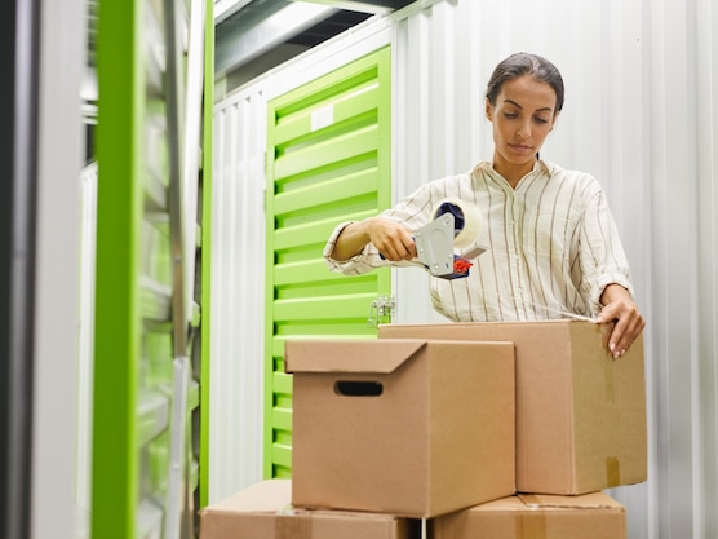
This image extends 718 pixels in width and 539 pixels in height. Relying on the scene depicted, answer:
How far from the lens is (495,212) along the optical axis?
2503 millimetres

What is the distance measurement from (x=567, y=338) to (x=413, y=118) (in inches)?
75.1

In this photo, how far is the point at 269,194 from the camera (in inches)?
185

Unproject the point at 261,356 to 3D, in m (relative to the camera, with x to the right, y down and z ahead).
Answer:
(-0.54, 0.48, 4.75)

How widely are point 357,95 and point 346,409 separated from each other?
2488 mm

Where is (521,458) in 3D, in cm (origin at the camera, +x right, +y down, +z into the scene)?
(38, 44, 201)

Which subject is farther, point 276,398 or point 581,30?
point 276,398

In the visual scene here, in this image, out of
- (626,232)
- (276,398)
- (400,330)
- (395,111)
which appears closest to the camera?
(400,330)

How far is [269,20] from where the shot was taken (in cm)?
451

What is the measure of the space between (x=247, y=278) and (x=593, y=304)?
9.61 ft

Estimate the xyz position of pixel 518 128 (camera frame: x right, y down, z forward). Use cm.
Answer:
(46, -40, 244)

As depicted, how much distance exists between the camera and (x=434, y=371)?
1.77 m

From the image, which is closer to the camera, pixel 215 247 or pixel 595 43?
pixel 595 43

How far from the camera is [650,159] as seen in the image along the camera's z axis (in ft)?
8.56

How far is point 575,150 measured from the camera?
286cm

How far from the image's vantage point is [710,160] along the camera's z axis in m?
2.41

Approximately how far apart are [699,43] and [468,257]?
103 cm

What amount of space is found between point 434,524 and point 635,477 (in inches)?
22.6

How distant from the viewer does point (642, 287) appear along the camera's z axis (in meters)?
2.61

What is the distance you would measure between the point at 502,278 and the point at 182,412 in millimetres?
1217

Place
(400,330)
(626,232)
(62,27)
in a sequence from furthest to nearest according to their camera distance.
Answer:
1. (626,232)
2. (400,330)
3. (62,27)

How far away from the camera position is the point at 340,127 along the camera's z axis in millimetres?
4169

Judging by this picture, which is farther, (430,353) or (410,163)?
(410,163)
